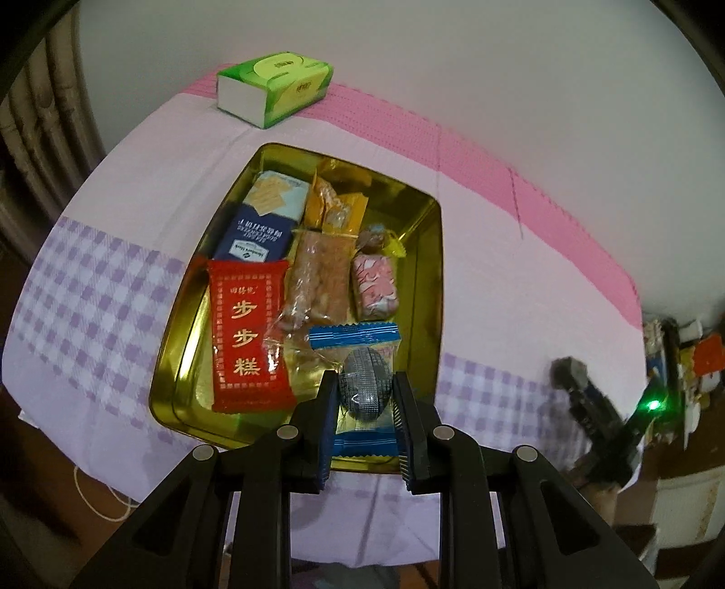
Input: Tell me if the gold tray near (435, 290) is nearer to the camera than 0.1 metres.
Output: No.
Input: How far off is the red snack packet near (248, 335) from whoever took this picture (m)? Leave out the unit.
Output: 0.176
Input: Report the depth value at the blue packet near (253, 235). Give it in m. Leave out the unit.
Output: 0.205
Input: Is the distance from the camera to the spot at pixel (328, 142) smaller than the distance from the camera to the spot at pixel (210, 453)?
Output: No.
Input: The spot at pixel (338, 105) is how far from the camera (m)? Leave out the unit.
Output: 0.332
